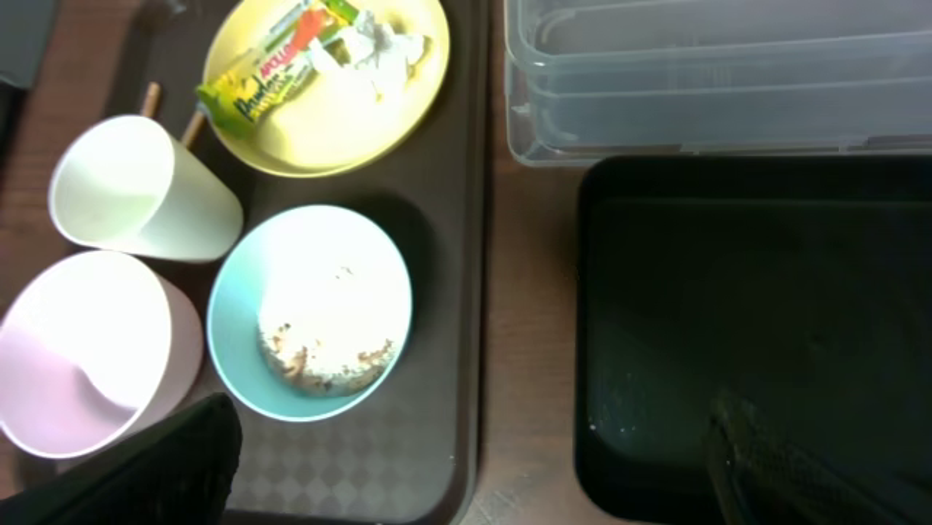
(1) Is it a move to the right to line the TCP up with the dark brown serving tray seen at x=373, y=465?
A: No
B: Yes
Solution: A
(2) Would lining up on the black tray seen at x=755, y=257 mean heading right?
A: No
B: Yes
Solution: B
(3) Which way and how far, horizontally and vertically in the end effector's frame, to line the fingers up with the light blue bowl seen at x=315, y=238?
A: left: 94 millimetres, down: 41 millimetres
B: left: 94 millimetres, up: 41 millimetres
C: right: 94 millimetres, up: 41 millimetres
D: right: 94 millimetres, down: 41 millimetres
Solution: A
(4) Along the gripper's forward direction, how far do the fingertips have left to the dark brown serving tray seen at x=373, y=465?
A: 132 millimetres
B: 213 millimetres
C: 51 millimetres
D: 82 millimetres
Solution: A
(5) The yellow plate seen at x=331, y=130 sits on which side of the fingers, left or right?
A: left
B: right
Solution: A
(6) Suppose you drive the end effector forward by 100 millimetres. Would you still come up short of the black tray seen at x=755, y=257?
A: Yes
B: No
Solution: A
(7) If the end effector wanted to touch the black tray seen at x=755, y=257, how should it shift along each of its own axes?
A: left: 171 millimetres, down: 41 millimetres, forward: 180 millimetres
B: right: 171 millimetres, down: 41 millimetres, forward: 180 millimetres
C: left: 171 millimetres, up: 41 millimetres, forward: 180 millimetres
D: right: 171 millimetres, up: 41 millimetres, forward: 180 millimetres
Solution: B
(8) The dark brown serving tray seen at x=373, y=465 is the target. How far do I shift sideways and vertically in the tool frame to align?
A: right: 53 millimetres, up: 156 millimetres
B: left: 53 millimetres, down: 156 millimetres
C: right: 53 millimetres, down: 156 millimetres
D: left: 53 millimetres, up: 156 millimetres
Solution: B
